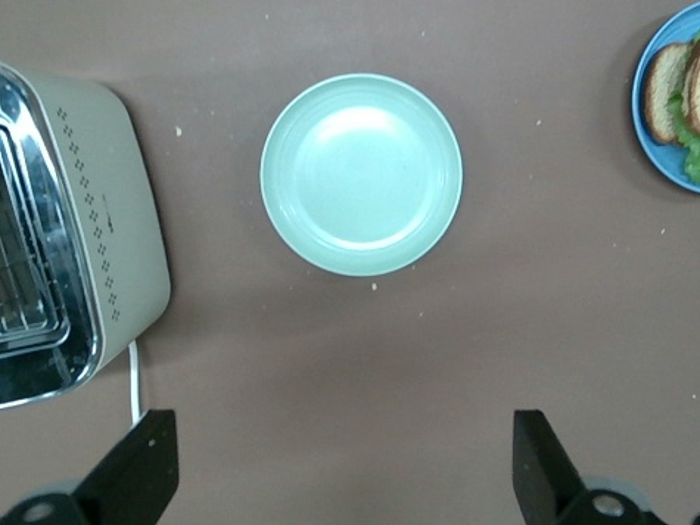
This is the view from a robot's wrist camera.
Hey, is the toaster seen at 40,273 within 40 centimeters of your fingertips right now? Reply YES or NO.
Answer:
YES.
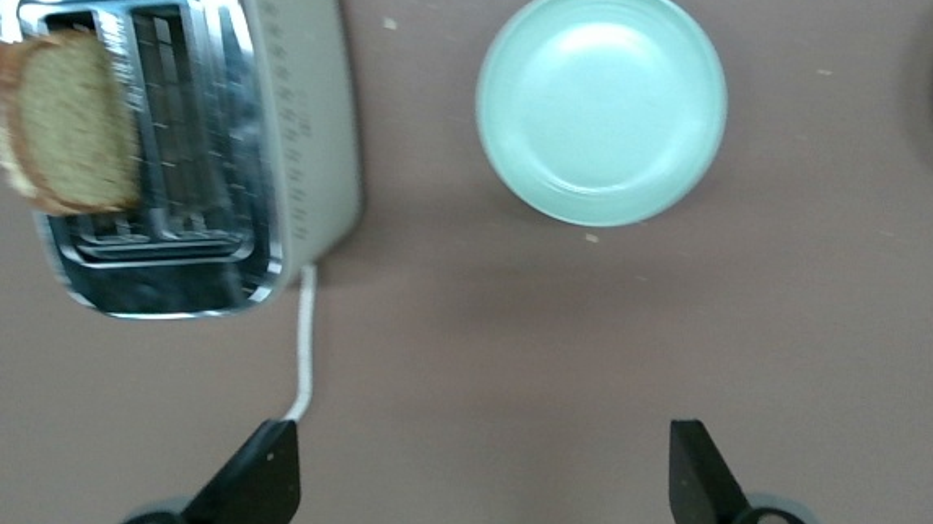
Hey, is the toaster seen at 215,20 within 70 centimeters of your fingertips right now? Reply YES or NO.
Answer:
YES.
